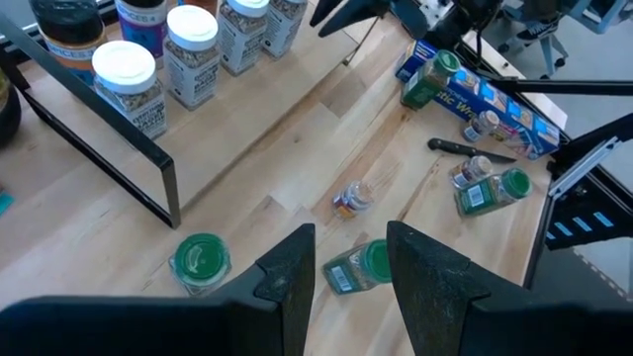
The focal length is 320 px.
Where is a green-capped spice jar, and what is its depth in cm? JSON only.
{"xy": [357, 270], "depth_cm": 33.5}
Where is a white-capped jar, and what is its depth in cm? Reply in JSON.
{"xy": [129, 85], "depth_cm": 25.4}
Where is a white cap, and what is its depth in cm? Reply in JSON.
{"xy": [124, 62], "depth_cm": 25.7}
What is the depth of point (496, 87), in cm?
66.2
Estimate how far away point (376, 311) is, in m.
0.415
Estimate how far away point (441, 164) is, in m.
0.562
